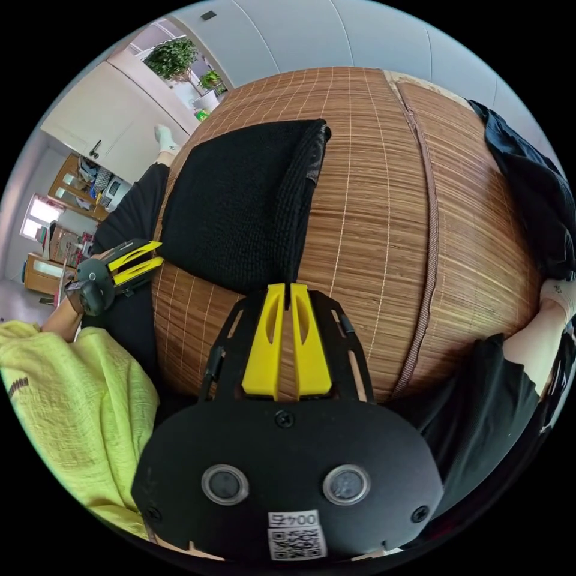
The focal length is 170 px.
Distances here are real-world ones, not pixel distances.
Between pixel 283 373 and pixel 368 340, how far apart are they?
13.0 centimetres

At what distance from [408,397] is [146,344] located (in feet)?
1.905

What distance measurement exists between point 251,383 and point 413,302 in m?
0.228

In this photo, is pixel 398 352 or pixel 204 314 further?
pixel 204 314

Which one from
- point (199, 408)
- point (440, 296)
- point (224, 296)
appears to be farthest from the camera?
point (224, 296)

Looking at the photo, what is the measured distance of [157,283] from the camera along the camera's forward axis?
1.222 ft

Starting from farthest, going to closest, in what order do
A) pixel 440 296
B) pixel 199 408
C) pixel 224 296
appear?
pixel 224 296 > pixel 440 296 > pixel 199 408

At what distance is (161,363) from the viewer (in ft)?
1.156

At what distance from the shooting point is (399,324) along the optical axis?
197mm

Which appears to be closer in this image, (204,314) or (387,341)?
(387,341)

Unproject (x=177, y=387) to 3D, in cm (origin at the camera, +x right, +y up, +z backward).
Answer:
(-28.0, -23.2, -32.3)

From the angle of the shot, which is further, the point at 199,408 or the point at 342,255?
the point at 342,255

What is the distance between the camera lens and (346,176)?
0.800 feet

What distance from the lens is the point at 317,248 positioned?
0.246m

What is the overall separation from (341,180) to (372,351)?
0.276 m

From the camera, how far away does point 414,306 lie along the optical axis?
0.633ft

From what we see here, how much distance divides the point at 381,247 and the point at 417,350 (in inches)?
6.01

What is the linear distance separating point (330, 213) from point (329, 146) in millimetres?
174

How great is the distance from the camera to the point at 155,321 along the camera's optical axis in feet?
1.208

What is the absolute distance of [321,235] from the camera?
0.246 meters

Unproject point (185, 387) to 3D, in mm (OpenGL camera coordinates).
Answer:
(-248, -220, -313)

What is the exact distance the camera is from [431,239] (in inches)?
7.43

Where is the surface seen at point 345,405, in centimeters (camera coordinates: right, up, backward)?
(1.9, -3.8, -4.8)
